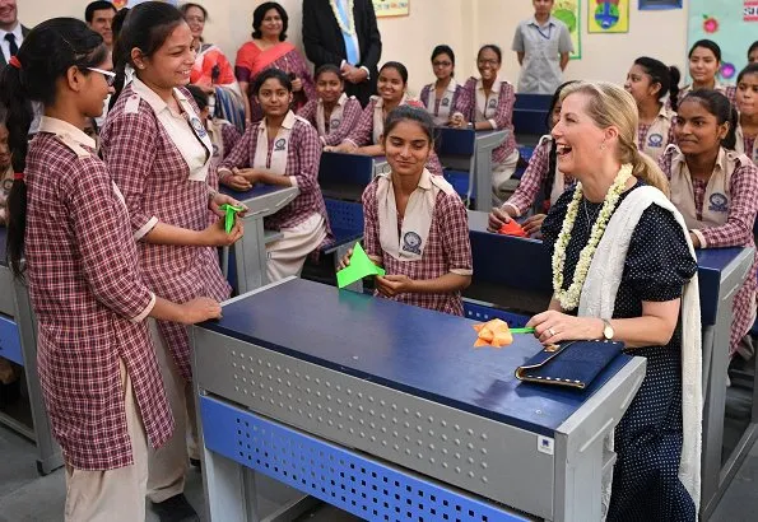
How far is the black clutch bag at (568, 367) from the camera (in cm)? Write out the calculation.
Endpoints: (514, 374), (623, 345)
Physical size ≈ 20.9 cm
Apparent size = √((623 − 514)² + (374 − 345)²) = 113 px
Focal length ≈ 830 px
Distance from the camera = focal length × physical size / apparent size = 830 × 20.9 / 113 = 153.5 cm
